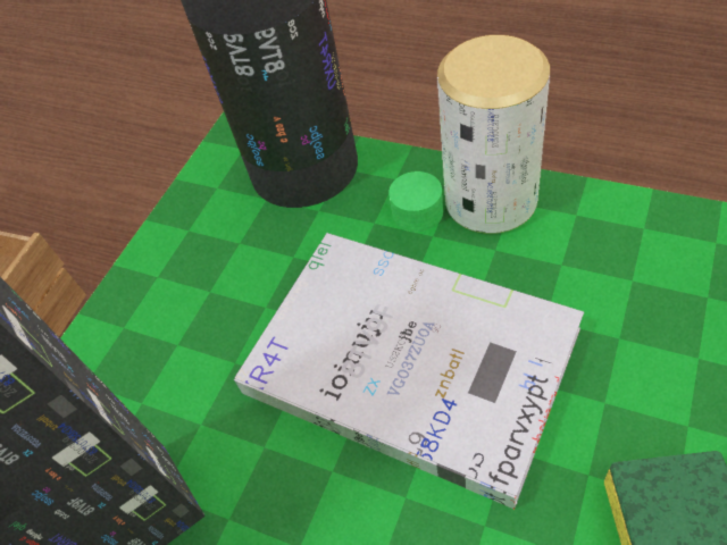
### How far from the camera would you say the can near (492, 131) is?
approx. 0.408 m

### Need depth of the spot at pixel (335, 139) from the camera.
approx. 0.496 m

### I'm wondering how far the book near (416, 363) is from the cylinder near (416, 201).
approx. 0.127 m

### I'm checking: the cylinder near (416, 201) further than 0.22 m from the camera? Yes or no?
yes

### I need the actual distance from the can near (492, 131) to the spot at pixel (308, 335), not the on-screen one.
approx. 0.169 m

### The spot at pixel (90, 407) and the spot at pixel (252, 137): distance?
approx. 0.248 m

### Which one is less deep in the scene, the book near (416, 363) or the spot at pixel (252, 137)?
the book near (416, 363)

